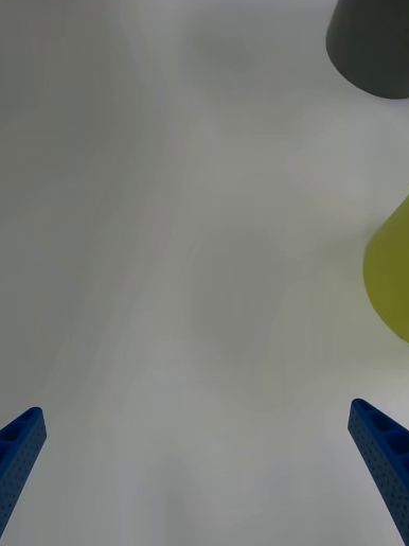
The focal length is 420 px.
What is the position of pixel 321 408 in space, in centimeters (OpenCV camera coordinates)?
(11.1, 12.9, 39.1)

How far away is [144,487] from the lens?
325 millimetres

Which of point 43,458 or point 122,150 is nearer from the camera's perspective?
point 43,458

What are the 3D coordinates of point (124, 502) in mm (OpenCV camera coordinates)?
(-63, 181, 317)

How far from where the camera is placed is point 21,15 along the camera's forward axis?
1.581 feet

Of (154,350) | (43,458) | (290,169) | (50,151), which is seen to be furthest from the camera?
(290,169)

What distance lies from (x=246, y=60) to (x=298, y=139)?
0.127 m

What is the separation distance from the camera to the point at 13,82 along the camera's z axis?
1.450 ft

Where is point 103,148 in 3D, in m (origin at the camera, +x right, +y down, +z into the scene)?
(-0.106, -0.129, 0.441)

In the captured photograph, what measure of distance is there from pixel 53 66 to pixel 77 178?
0.147m

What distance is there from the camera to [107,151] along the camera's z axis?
17.37 inches

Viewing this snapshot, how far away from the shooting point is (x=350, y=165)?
51.3cm

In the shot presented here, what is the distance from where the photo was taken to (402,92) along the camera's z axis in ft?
1.860

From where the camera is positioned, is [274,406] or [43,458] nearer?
[43,458]

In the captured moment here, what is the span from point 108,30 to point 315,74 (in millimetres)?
267

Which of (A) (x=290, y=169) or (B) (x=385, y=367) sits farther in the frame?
(A) (x=290, y=169)

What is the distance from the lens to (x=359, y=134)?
0.536 m

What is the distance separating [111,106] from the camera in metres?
0.465

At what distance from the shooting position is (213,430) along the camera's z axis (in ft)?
1.165

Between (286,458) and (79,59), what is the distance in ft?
1.555

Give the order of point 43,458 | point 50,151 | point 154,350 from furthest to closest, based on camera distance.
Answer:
point 50,151
point 154,350
point 43,458

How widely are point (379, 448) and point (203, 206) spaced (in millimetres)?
332

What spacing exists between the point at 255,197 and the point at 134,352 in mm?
216
